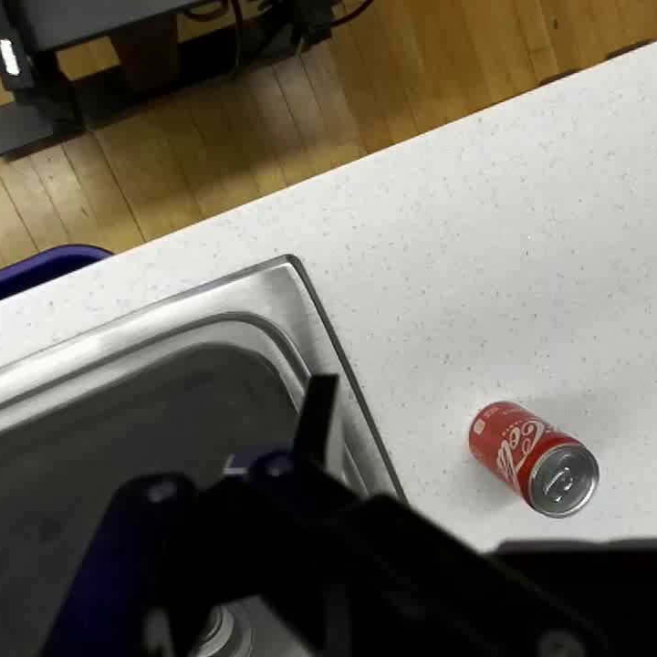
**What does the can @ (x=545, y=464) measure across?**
5.2 centimetres

